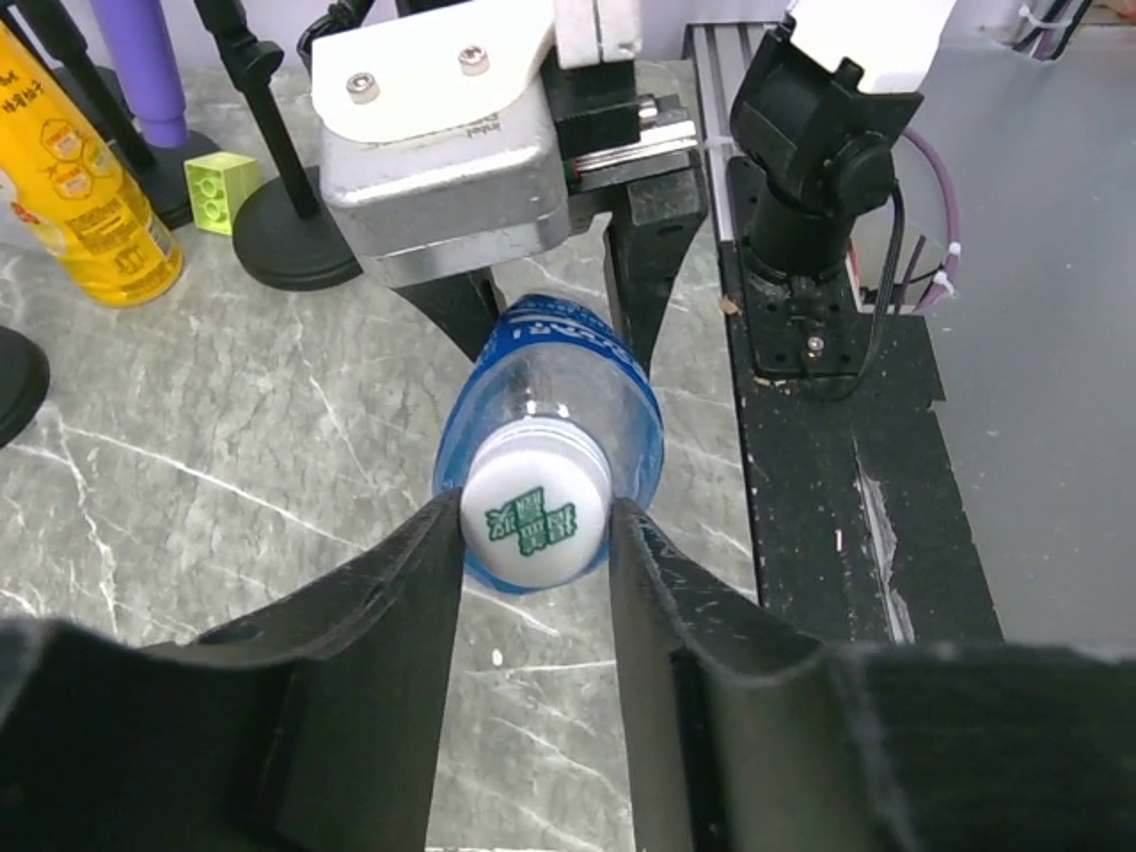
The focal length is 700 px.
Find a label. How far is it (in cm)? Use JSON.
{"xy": [522, 519], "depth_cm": 13.6}
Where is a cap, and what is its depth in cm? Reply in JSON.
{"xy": [538, 487], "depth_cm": 13.4}
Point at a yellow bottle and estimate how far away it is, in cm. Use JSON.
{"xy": [64, 185], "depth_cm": 39.3}
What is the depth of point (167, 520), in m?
0.389
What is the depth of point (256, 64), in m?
0.378
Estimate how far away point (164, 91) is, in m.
0.387
